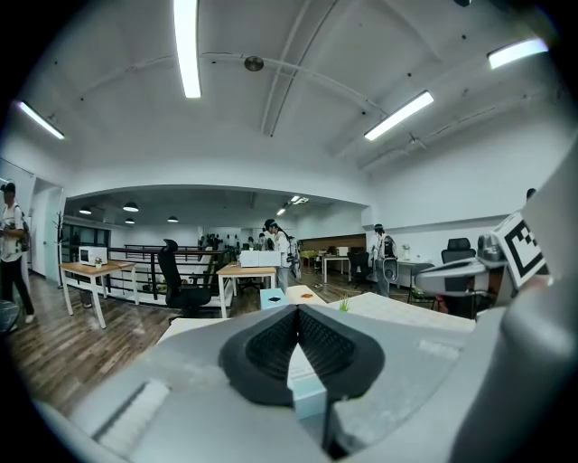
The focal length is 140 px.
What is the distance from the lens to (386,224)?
9.474 ft

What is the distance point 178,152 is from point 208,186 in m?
0.95

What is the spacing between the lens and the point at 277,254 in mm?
2111

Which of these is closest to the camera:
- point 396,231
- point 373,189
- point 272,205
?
point 396,231

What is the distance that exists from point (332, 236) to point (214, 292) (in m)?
4.15

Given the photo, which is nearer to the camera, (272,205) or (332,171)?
(332,171)

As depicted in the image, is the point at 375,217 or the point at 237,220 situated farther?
the point at 237,220

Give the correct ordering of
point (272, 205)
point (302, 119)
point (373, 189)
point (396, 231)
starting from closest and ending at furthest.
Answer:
point (302, 119) < point (396, 231) < point (373, 189) < point (272, 205)

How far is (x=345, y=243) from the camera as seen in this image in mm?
4437

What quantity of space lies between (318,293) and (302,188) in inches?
89.54

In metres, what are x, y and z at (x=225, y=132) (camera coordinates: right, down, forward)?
(-1.335, -2.012, 2.114)

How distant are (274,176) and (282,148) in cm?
68.7

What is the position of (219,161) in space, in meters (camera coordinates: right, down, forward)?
(-1.357, -1.346, 2.108)

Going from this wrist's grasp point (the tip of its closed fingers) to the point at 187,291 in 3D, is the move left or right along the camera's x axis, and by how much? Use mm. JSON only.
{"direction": "left", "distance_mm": 1283}

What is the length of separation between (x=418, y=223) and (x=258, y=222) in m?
5.33

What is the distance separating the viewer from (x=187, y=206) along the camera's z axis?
462.8 centimetres

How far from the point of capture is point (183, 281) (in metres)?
1.83

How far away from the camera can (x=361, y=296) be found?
82.1cm

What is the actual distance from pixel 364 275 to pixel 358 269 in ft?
0.65

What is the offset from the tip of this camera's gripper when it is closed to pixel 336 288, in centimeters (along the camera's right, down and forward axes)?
(102.1, 124.0, 298.5)

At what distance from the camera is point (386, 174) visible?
2.82m

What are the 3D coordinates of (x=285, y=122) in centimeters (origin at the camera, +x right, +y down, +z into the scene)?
(-15.4, -216.1, 215.9)

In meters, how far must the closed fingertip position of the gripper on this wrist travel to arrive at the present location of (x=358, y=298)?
0.86

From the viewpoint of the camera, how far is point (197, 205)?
15.569 feet

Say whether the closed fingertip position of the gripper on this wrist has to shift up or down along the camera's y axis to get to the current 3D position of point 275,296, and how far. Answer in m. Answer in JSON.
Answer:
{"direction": "down", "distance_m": 0.092}

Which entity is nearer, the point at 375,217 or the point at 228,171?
the point at 228,171

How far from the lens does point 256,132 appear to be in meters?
2.33
